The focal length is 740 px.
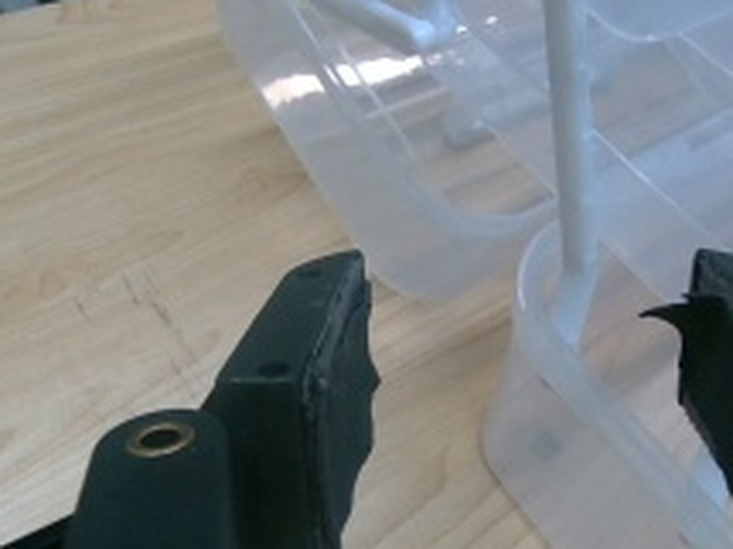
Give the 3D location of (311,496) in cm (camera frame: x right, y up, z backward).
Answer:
(-0.6, -2.5, -8.2)

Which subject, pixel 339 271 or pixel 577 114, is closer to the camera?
pixel 339 271

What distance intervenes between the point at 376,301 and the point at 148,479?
0.862 feet

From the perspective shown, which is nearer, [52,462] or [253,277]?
[52,462]

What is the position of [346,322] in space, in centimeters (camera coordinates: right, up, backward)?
(-0.2, -0.6, -9.5)

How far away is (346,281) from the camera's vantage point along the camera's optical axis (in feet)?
0.337

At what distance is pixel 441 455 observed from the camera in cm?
28.6

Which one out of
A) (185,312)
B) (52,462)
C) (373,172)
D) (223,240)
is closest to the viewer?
(373,172)

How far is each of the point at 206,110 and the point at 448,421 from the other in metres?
0.211

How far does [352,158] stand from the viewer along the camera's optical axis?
0.272m

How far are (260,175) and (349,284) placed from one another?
0.280 meters

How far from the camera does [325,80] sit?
256 mm

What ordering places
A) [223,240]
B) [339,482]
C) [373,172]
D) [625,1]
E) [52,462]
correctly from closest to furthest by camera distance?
[339,482] → [625,1] → [373,172] → [52,462] → [223,240]

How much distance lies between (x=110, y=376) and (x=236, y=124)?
0.152 meters

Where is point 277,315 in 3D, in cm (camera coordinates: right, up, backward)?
(-1.1, -0.5, -9.6)

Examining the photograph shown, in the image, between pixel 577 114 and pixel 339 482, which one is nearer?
pixel 339 482

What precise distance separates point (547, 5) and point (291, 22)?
11.4 centimetres

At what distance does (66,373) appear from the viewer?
0.304 meters

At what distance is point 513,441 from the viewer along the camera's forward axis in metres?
0.260

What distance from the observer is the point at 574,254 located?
19.5 centimetres

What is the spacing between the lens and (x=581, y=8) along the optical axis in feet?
0.547

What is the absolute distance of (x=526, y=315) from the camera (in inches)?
8.23

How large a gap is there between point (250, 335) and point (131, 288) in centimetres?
25.4
